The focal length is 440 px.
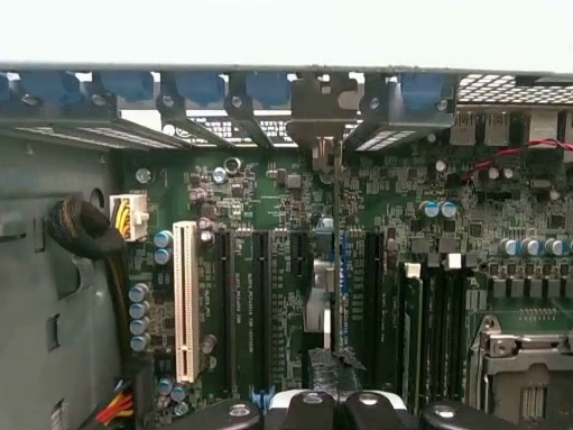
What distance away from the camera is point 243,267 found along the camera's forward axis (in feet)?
0.806

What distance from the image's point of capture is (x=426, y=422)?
0.095 meters

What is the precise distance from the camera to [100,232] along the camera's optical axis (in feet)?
0.670

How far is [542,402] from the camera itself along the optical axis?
243mm

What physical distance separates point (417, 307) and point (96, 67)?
0.578ft

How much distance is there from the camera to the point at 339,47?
0.297ft

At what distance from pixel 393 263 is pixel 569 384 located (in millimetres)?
126

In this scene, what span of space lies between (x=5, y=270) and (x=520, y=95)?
21.4cm

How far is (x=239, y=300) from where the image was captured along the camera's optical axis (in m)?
0.247

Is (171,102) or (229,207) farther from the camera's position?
(229,207)

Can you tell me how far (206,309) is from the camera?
0.810 feet

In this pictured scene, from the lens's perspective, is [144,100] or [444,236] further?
[444,236]

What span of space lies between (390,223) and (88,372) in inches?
6.79

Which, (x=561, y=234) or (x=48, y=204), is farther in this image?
(x=561, y=234)

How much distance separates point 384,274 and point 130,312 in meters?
0.140

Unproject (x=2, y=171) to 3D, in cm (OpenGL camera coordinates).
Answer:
(-9.9, 1.5, -16.0)

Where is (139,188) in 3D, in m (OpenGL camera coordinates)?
(-0.080, 0.015, -0.245)

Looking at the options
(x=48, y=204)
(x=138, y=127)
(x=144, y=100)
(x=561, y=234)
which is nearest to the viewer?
(x=144, y=100)

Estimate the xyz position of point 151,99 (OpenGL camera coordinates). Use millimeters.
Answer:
(-39, 34, -133)

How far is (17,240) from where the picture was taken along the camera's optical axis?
168mm

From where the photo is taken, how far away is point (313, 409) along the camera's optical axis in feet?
0.337

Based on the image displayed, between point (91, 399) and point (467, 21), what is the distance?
229 millimetres

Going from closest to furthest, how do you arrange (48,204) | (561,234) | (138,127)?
(138,127) → (48,204) → (561,234)
